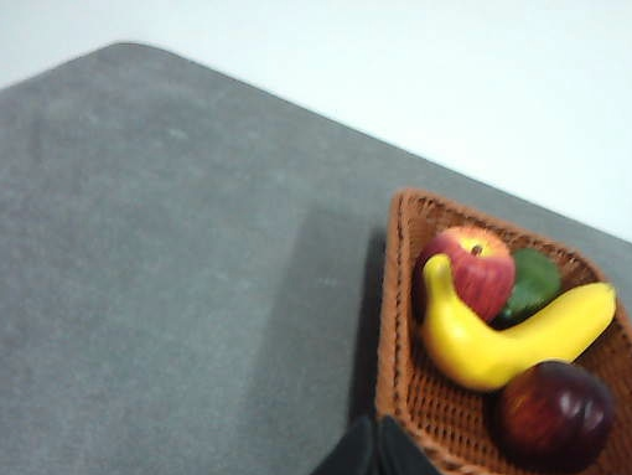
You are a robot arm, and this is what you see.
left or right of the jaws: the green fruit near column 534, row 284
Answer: right
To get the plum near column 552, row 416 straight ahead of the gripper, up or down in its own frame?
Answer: down
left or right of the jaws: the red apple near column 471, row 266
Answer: right
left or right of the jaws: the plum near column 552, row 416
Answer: right
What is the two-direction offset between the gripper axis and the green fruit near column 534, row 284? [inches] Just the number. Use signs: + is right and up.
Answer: [4.6, -2.6]
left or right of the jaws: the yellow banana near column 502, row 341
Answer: right
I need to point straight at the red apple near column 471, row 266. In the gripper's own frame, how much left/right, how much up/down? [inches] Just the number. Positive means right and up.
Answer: [2.4, -1.5]
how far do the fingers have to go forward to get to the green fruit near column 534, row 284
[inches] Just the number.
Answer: 11.4
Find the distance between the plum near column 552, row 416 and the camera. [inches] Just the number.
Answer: 11.8
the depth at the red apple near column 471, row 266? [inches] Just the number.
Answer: 14.6
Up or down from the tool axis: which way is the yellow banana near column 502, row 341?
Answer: down
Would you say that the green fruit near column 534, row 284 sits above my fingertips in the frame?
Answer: yes
